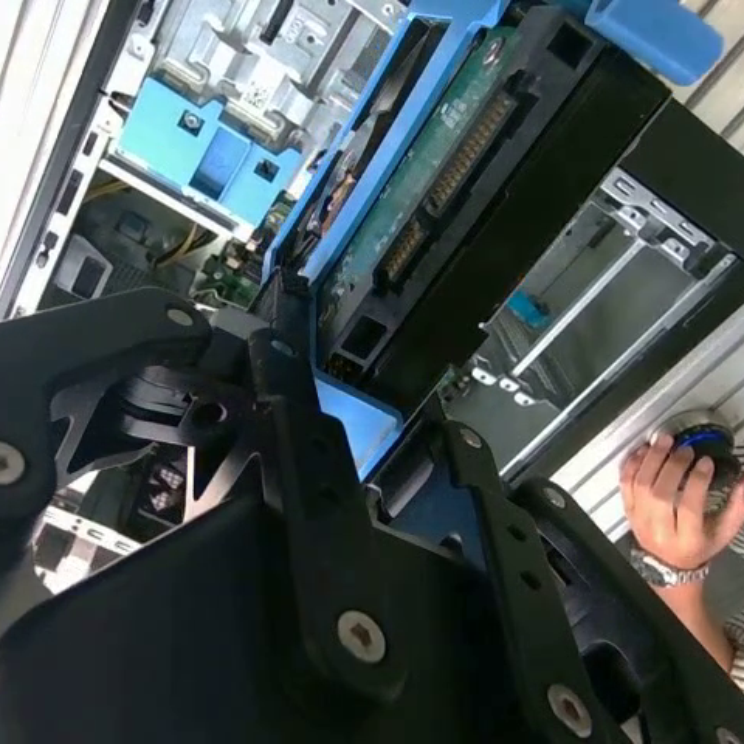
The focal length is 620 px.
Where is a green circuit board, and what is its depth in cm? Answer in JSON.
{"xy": [437, 148], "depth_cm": 12.2}
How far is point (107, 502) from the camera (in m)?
0.468
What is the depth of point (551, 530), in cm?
11.3
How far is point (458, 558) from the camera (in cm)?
9.3
